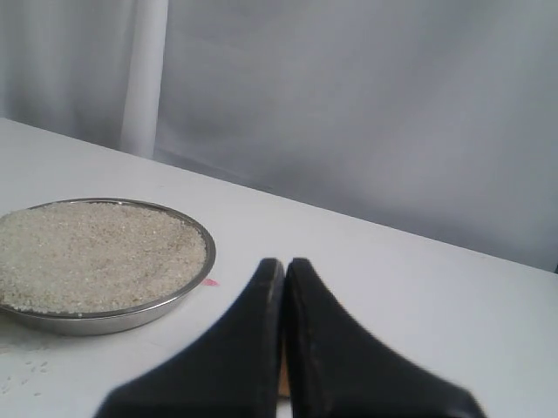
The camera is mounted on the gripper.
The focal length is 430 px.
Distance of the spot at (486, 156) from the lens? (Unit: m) 0.748 metres
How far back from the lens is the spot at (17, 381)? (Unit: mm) 332 millimetres
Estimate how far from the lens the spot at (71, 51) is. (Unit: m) 0.866 metres
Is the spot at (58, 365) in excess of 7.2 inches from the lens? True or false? true
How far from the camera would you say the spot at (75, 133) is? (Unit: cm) 94.5 centimetres
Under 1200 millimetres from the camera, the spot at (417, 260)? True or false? true
